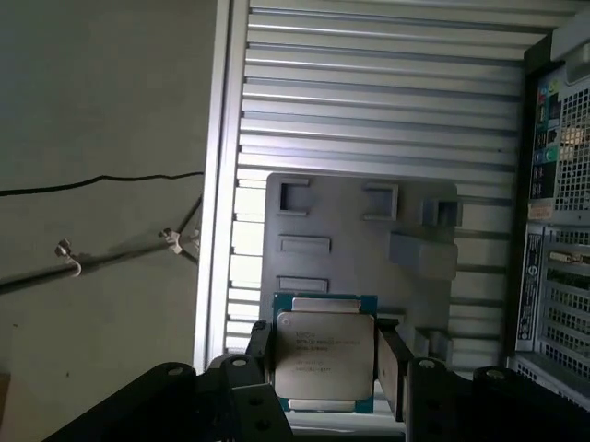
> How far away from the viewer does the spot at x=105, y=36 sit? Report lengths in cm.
125.0 cm
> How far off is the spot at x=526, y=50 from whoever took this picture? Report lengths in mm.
393 mm
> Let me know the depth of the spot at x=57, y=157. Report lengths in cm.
126.4 cm
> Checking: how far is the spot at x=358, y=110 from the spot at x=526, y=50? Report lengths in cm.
19.2 cm
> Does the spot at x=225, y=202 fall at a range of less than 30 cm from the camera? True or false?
false
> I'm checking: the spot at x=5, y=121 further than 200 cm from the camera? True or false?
false
